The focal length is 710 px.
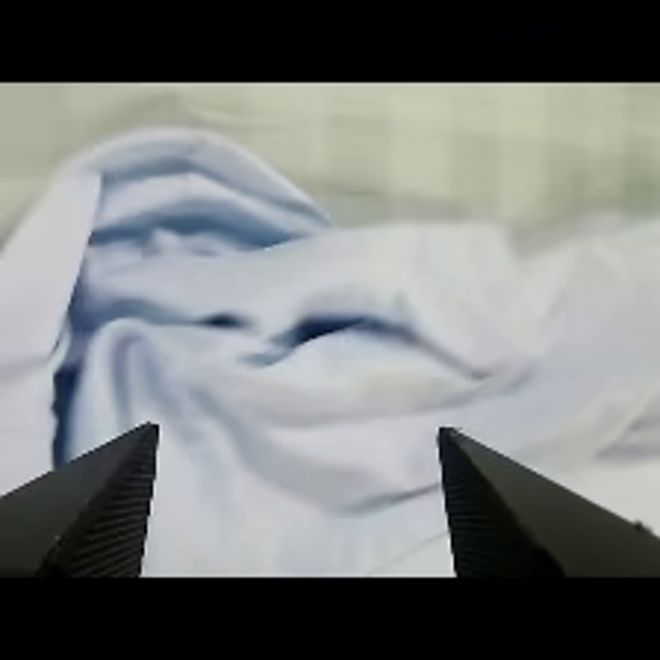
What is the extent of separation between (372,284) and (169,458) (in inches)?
5.13

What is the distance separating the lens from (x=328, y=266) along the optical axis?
33.7cm

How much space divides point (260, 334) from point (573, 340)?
220mm

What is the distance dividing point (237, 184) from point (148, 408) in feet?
0.339

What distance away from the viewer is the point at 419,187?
1.193 feet

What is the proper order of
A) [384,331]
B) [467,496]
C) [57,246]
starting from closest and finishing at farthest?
[467,496]
[57,246]
[384,331]

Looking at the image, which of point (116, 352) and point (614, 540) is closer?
point (614, 540)

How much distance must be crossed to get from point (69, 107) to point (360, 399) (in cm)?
18.7

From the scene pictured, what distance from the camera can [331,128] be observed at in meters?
0.332

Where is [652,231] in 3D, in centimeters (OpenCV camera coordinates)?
(23.1, -7.4, 47.5)

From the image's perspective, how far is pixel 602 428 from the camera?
0.462m

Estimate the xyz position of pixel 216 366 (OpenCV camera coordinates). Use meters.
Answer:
(-0.040, 0.011, 0.310)

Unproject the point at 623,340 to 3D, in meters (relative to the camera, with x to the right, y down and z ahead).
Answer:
(0.208, -0.001, 0.466)

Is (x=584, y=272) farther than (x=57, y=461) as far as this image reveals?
Yes

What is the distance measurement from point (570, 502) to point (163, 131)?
242 millimetres

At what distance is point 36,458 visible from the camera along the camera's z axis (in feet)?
0.896

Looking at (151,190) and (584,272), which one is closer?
(151,190)

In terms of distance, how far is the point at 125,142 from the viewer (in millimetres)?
280

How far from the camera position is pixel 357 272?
0.347 metres

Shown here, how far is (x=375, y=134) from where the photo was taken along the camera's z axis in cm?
34.6

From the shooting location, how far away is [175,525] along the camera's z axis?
307mm

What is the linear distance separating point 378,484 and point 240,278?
0.435ft

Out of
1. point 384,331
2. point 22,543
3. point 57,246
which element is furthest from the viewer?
point 384,331
